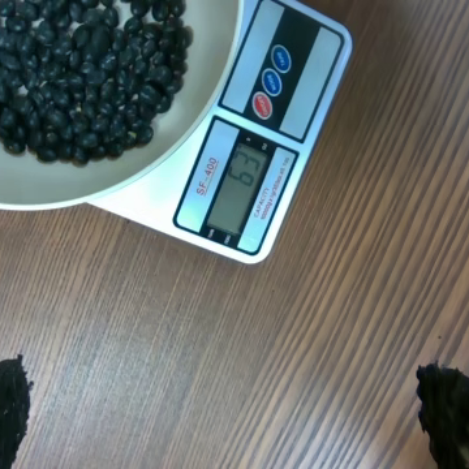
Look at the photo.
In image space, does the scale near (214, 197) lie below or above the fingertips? above
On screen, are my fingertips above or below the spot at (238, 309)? below
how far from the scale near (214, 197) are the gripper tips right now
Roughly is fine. ~165 millimetres
